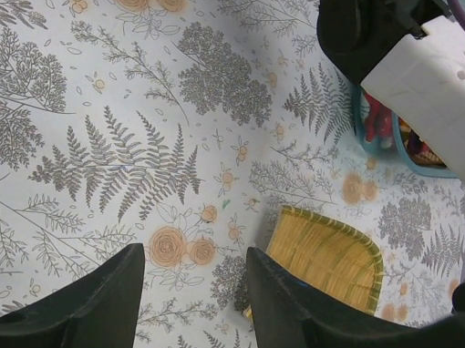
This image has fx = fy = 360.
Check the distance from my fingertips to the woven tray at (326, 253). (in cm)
34.4

